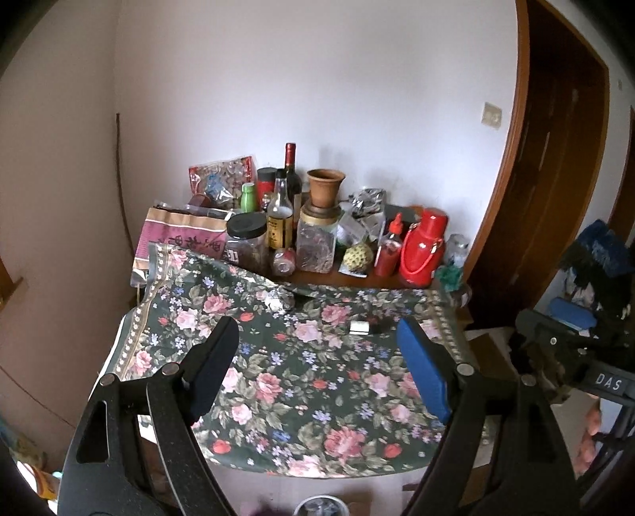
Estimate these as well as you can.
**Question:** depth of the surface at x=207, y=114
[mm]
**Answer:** 645

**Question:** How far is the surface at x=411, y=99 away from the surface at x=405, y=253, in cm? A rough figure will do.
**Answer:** 50

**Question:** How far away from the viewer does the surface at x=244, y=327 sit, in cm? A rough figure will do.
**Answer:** 46

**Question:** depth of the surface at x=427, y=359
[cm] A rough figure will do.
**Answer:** 8

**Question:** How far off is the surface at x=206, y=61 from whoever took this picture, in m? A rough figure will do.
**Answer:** 0.53

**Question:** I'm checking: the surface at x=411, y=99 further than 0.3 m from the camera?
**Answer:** yes

